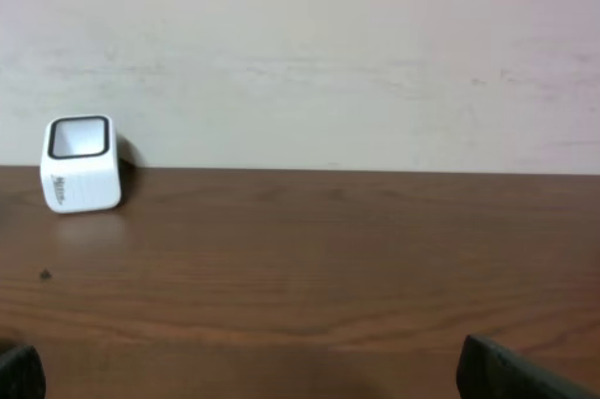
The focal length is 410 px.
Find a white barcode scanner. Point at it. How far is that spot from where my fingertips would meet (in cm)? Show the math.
Where the fingertips would meet: pixel (242, 378), depth ≈ 9.5 cm
White barcode scanner: pixel (78, 160), depth ≈ 47.1 cm
Forward = object depth - fingertip depth = 47.1 - 9.5 = 37.6 cm
Right of the fingertips ≈ -18.9 cm
Down from the fingertips ≈ -11.1 cm
Distance = √(forward² + right² + down²) = √(37.6² + (-18.9)² + (-11.1)²) = 43.5 cm
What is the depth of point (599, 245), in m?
0.428
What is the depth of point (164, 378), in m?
0.293
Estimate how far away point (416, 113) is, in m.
0.539
